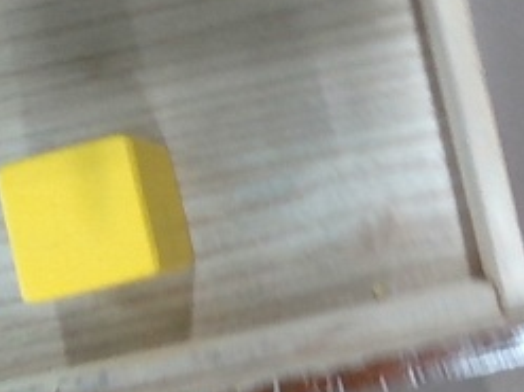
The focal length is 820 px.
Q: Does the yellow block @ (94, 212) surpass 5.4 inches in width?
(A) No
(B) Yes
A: (A)
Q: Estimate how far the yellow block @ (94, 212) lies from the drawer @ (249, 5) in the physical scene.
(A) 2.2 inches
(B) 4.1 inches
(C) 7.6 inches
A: (B)
